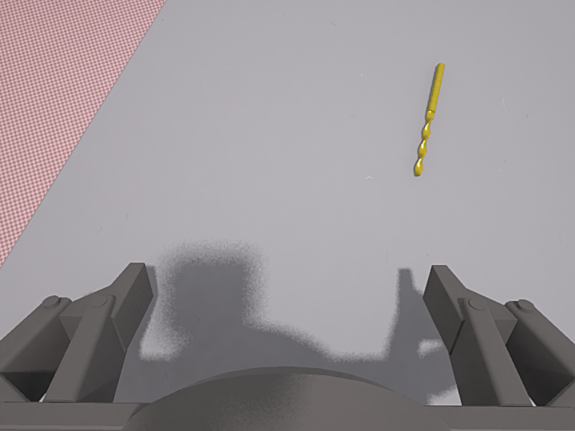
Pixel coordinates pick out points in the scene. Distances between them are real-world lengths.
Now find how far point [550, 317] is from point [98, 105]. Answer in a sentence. The estimated distance from point [550, 317] to point [98, 105] is 134.1 cm.
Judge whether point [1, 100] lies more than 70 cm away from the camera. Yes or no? Yes
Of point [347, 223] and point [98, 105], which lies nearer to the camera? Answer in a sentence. Looking at point [347, 223] and point [98, 105], what sits nearer the lens is point [347, 223].
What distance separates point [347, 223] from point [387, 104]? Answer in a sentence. The estimated distance from point [387, 104] to point [347, 223] is 6.5 cm.
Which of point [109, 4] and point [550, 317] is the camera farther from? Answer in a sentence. Of point [109, 4] and point [550, 317], the one sitting further away is point [109, 4].
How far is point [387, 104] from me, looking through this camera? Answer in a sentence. The depth of point [387, 104] is 17.3 cm.
